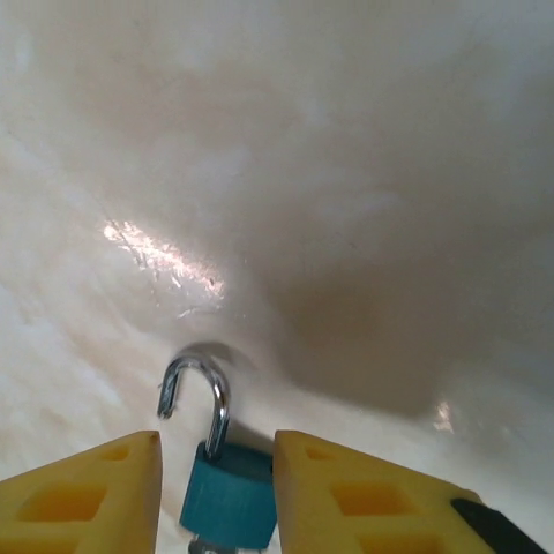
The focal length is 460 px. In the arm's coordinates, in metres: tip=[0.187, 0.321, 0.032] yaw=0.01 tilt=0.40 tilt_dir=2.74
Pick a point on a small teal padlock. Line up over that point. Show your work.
Small teal padlock: at (229, 510)
Going straight down, the gripper lands at: (249, 399)
Offset right in the image: about -0.001 m
Offset up in the image: about -0.024 m
Image right, in the arm's axes = (cos(yaw), sin(yaw)) = (cos(0.01), sin(0.01)) = (1.000, 0.010)
Image up, in the arm's axes = (-sin(yaw), cos(yaw)) = (-0.010, 1.000)
Move = offset right * image right + offset up * image up = -0.001 * (1.000, 0.010) + (-0.024) * (-0.010, 1.000) = (-0.001, -0.024) m
New position = tip + move = (0.187, 0.321) + (-0.001, -0.024) = (0.186, 0.297) m
Length of the move = sqrt((-0.001)^2 + (-0.024)^2) = 0.024 m
Lined up to begin with (within 0.02 m)? 0.024 >= 0.02, so no
